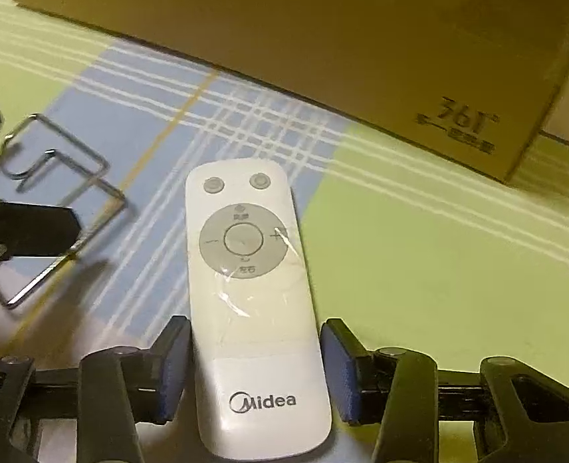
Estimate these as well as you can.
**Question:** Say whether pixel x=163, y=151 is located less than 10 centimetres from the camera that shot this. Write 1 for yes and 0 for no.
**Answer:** 0

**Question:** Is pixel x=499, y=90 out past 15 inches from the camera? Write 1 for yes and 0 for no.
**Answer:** 0

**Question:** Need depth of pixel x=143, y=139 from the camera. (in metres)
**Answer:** About 0.221 metres

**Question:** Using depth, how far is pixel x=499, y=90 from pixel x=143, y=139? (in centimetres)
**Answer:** About 15.6 centimetres

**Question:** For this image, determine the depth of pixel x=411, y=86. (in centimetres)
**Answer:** About 19.4 centimetres

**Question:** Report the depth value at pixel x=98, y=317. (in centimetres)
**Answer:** About 17.4 centimetres

